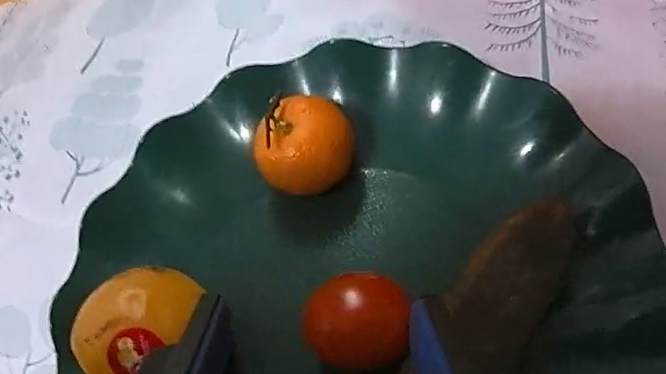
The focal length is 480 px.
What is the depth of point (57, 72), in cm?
29.9
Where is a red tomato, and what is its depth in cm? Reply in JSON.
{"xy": [355, 320], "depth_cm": 14.4}
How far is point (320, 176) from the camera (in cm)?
18.3
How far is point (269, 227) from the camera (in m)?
0.199
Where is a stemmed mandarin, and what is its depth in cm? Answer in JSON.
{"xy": [304, 144], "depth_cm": 17.8}
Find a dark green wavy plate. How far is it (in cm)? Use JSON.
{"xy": [595, 190], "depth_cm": 15.4}
